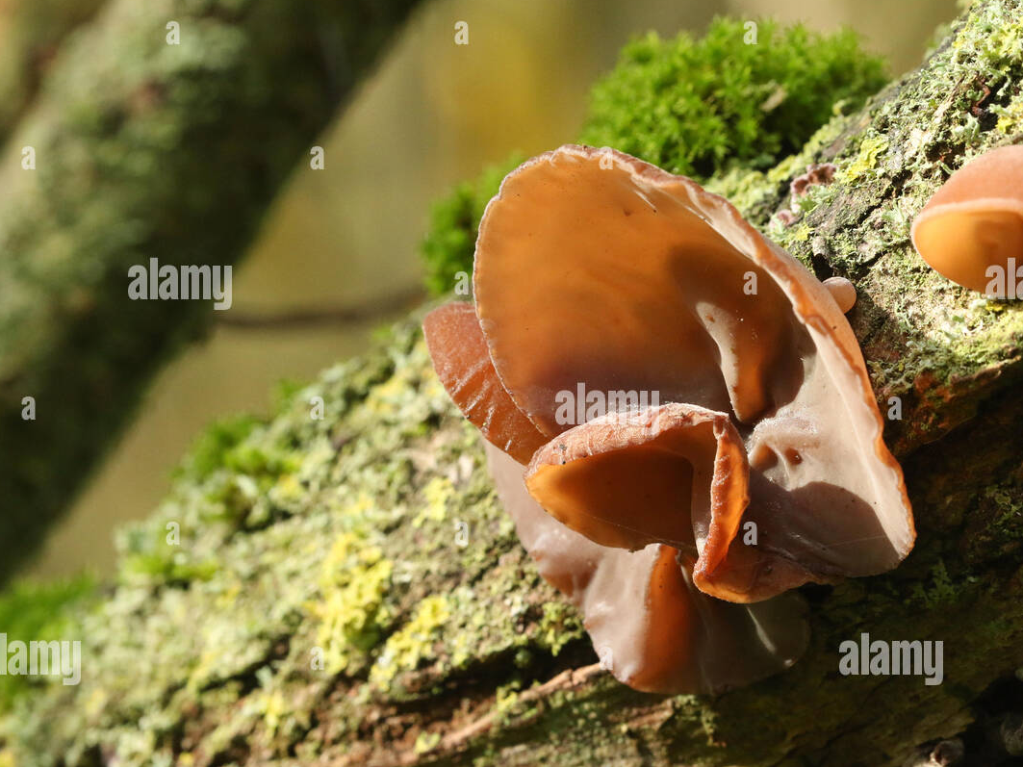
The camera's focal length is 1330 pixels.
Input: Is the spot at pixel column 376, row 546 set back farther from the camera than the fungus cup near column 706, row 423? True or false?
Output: True.
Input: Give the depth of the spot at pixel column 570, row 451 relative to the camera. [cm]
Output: 15.9 cm.
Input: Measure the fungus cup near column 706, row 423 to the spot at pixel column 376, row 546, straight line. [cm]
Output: 8.0 cm.
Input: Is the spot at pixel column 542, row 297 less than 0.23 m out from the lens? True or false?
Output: True.
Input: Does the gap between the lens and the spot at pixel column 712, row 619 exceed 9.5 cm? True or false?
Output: True.
